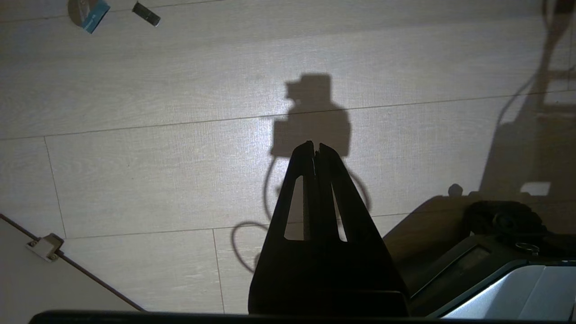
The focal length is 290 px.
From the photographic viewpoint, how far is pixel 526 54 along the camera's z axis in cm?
49.5

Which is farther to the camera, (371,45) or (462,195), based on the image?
(462,195)

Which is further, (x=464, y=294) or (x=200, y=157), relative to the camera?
(x=200, y=157)

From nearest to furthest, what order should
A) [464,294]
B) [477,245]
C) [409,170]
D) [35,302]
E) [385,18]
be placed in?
[464,294]
[477,245]
[385,18]
[409,170]
[35,302]

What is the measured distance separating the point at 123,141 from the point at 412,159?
527 millimetres

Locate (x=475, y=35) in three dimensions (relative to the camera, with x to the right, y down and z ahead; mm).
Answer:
(318, -222, 492)

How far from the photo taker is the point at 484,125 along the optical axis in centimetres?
51.6

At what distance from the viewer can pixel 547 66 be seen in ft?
1.634

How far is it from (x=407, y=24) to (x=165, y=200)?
531 mm

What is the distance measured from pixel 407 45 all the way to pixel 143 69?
46.0 centimetres

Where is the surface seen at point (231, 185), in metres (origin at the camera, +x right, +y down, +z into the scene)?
(-0.106, 0.035, 0.542)

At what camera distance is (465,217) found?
0.540 m

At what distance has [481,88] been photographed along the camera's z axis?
0.506m

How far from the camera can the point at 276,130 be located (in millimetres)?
524

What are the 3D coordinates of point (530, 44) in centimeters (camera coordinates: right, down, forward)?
(41.2, -20.6, 49.3)

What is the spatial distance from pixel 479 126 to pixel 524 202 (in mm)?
169

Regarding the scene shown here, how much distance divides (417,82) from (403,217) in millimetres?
245

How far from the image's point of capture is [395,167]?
1.740ft

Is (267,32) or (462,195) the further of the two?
(462,195)

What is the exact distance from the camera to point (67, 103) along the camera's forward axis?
0.525 m

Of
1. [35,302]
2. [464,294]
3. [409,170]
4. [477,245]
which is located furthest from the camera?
[35,302]

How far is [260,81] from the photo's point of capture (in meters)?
0.511

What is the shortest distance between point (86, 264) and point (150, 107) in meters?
0.345
